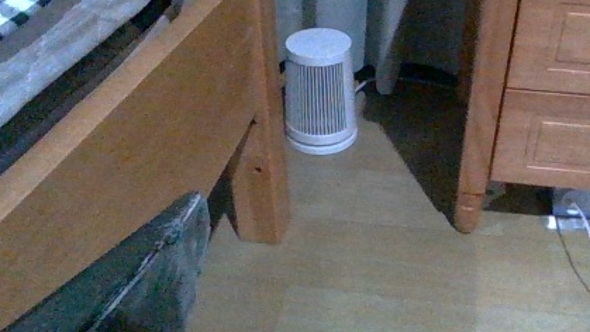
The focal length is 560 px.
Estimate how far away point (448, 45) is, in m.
1.01
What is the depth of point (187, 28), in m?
0.46
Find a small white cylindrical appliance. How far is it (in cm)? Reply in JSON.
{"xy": [321, 127], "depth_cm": 95.5}
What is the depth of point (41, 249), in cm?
28.4
